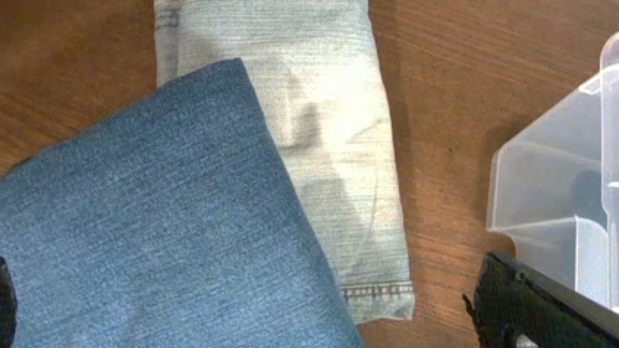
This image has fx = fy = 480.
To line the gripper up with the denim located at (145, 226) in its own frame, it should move 49 mm to the left and 78 mm down.
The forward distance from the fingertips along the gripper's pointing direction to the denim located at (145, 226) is 112 mm.
